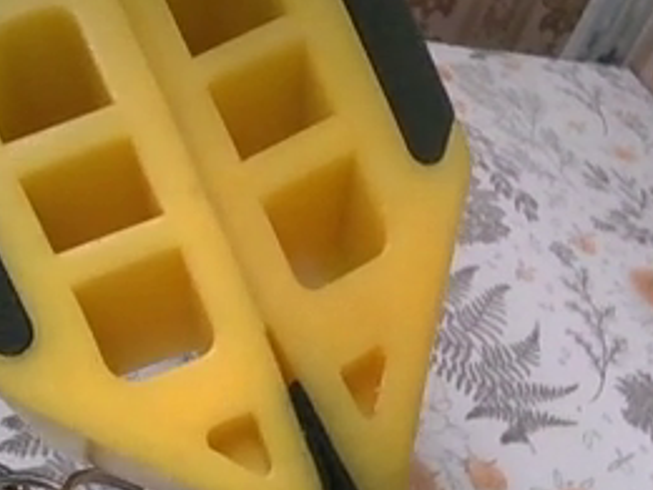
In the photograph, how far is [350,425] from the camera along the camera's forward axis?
9.3 centimetres

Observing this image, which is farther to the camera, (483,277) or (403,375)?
(483,277)

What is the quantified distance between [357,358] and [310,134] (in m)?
0.02

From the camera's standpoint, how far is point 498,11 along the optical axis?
87.6 cm

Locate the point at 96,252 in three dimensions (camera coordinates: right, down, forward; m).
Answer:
(-0.021, 0.001, 0.088)

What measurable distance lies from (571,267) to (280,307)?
20.52 inches

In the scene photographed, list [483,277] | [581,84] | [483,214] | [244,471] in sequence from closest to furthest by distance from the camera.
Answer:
[244,471]
[483,277]
[483,214]
[581,84]

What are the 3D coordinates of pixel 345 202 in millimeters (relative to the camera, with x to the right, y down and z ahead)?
(2, -4, 102)

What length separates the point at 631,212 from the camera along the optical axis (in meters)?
0.67

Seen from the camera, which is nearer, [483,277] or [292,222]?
[292,222]

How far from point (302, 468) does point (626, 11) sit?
2.865 ft

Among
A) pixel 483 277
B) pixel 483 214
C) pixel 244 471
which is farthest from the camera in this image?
pixel 483 214

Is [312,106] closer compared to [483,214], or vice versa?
[312,106]

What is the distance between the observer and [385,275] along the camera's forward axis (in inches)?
3.77

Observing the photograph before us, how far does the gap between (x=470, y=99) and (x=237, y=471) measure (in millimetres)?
649

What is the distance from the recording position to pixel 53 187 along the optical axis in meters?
0.09

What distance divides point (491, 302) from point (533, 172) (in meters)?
0.15

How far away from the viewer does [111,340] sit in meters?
0.10

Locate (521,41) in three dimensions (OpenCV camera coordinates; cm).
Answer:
(17.6, -18.5, 90.7)

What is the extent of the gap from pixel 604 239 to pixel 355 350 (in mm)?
561

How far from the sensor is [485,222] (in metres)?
0.60

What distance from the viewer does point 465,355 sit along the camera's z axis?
49.9 centimetres

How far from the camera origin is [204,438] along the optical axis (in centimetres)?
8.9
